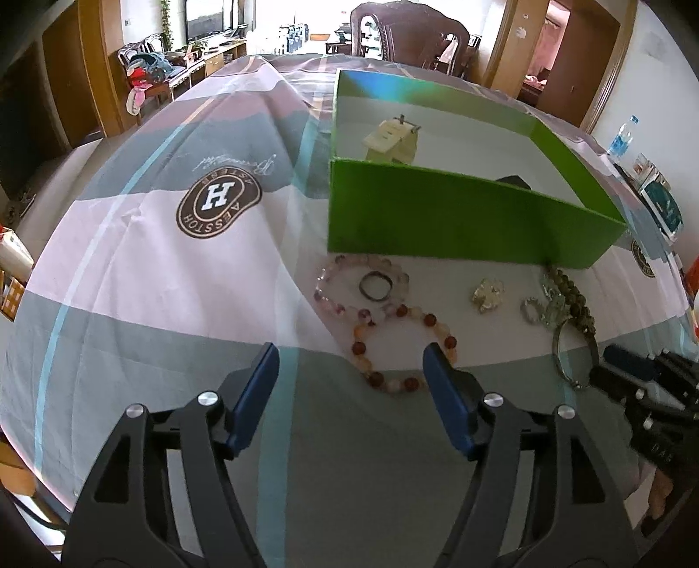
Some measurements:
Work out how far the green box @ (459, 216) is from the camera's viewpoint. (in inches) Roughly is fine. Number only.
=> 6
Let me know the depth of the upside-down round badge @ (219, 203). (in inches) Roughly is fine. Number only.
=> 8
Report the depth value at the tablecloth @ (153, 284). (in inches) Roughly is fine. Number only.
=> 6
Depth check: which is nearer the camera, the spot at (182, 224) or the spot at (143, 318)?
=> spot at (143, 318)
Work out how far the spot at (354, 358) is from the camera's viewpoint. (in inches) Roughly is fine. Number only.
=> 6
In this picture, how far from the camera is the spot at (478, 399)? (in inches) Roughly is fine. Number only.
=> 3
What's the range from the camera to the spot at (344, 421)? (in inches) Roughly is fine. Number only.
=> 5
